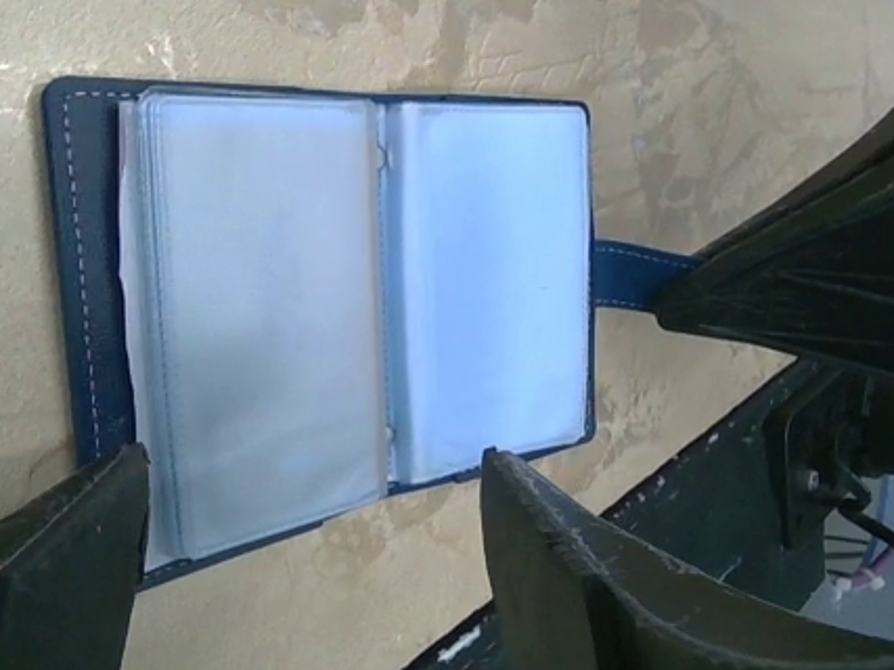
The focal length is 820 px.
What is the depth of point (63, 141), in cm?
15.2
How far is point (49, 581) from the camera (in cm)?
9.8
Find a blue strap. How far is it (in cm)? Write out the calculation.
Location: (629, 273)
Opposite edges: (639, 311), (646, 248)
Span in the image = sqrt((646 - 639)^2 + (311 - 248)^2) = 63 px
True span: about 2.0 cm
Depth = focal length * true span / span in the image = 820 * 2.0 / 63 = 26.0 cm
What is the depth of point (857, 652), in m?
0.062
